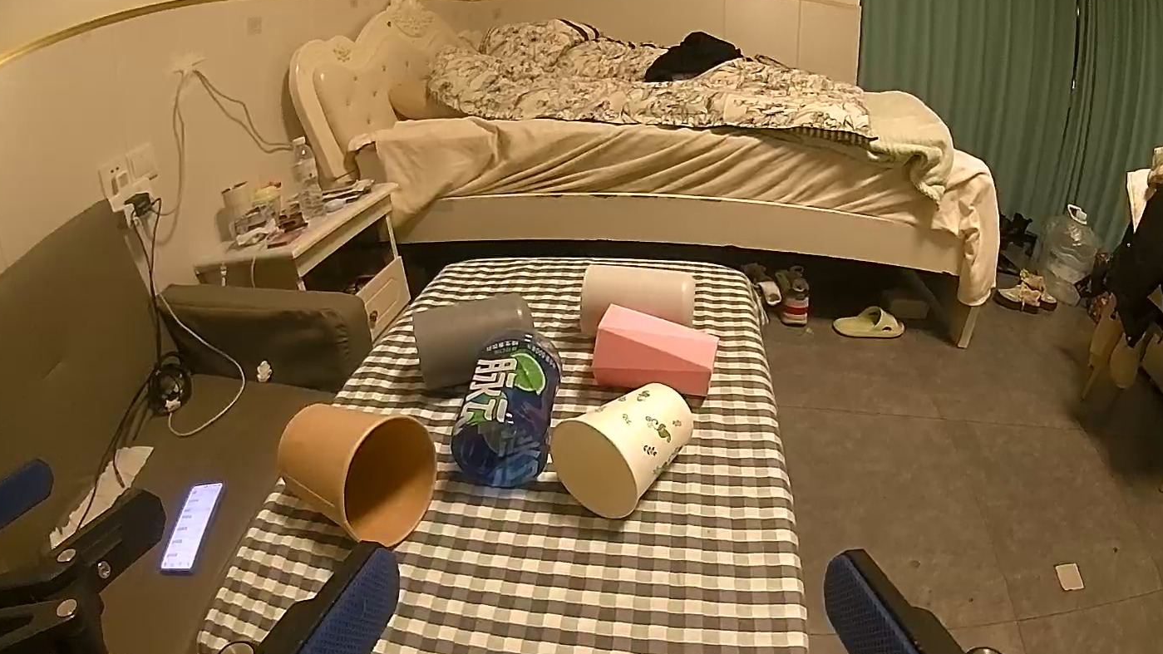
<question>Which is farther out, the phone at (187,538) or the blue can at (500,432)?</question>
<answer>The phone</answer>
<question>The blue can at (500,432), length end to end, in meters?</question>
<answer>0.117 meters</answer>
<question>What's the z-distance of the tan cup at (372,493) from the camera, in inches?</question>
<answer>13.6 inches</answer>
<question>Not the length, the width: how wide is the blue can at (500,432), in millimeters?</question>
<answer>61 millimeters</answer>
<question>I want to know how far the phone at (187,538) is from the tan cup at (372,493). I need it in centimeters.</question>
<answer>47.4 centimeters</answer>
